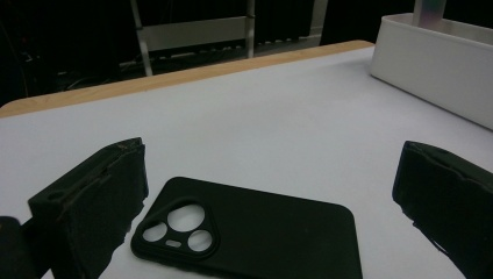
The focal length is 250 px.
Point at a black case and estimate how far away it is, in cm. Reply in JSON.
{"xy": [250, 231], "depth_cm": 19.0}
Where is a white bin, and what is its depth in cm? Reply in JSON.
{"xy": [429, 57], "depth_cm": 35.4}
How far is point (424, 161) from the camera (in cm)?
7.4
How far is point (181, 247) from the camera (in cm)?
18.0
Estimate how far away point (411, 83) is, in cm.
38.8
